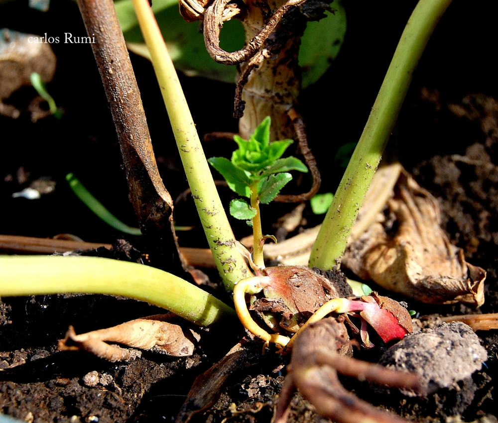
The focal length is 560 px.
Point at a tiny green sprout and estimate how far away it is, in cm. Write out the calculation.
Pixel: (257, 177)
Edge pixels: (254, 261), (268, 116)
Size in pixels = √((268 − 254)² + (261 − 116)²) = 146 px
Actual size ≈ 3.7 cm
Depth = focal length × actual size / size in pixels = 560 × 3.7 / 146 = 14.2 cm
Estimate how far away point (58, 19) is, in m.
0.26
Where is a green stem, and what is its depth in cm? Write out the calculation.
Pixel: (256, 228)
Edge pixels: (253, 182), (259, 267)
Size in pixels = √((259 − 253)² + (267 − 182)²) = 85 px
Actual size ≈ 2.2 cm
Depth = focal length × actual size / size in pixels = 560 × 2.2 / 85 = 14.5 cm
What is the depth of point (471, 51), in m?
0.22
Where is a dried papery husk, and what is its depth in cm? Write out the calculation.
Pixel: (135, 338)
Edge pixels: (58, 344), (197, 335)
Size in pixels = √((197 − 58)² + (344 − 335)²) = 139 px
Actual size ≈ 3.6 cm
Depth = focal length × actual size / size in pixels = 560 × 3.6 / 139 = 14.5 cm
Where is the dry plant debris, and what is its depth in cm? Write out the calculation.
Pixel: (414, 252)
Edge pixels: (363, 206), (479, 305)
Size in pixels = √((479 − 363)² + (305 − 206)²) = 153 px
Actual size ≈ 5.1 cm
Depth = focal length × actual size / size in pixels = 560 × 5.1 / 153 = 18.7 cm
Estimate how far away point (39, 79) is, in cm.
25.1
